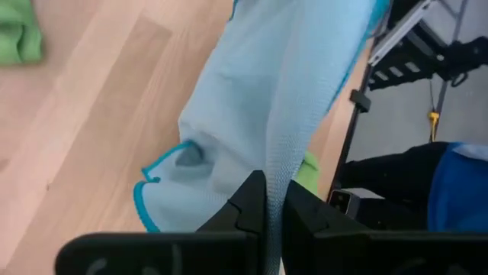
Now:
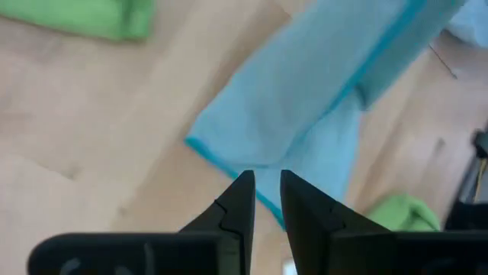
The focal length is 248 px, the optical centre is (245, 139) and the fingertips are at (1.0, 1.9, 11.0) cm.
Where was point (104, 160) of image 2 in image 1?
[26, 152]
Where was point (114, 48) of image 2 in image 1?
[13, 71]
